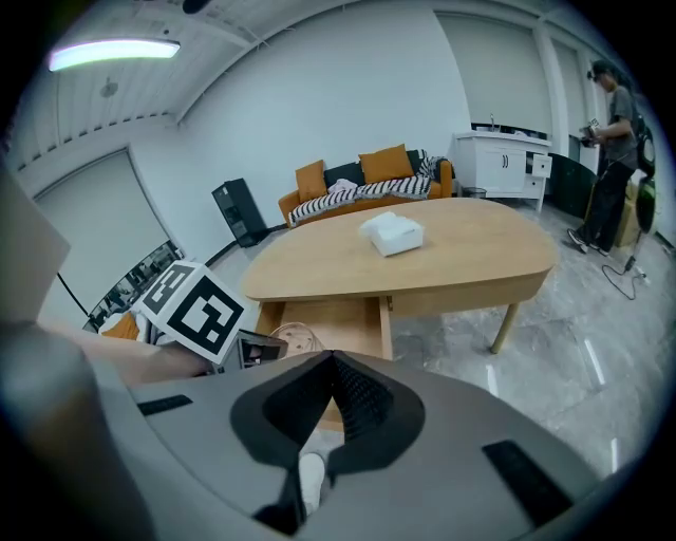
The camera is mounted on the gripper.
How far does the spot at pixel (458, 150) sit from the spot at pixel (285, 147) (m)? 2.08m.
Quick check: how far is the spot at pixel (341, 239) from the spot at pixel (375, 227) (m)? 0.17m.
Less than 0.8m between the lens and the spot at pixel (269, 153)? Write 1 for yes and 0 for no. 0
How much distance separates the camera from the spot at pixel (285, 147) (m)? 1.73m.
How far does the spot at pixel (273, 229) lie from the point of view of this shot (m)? 2.63m.
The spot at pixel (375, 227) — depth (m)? 0.36m.
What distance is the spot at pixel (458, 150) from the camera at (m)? 1.21m.
